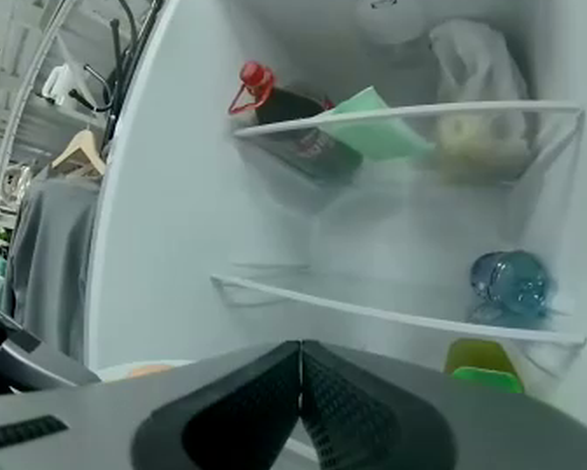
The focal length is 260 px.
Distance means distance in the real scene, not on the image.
<question>How far is it from the point at (268, 283) over to the point at (96, 30)? No need to be exact.</question>
<answer>133 cm.</answer>
<question>How far is the point at (96, 30) from where the picture was taken? No need to be exact.</question>
<answer>83 cm.</answer>
<question>What depth does the camera see the point at (460, 166) at? No need to be exact.</question>
<answer>37 cm.</answer>
<question>Out of the point at (268, 283) and the point at (516, 313), which is closer in?</question>
<answer>The point at (516, 313).</answer>
<question>Tell me which of the point at (163, 131) and the point at (299, 37) is more distant from the lens.</question>
<answer>The point at (299, 37).</answer>
<question>distance camera the point at (325, 149)
No need to be exact.</question>
<answer>41 cm.</answer>
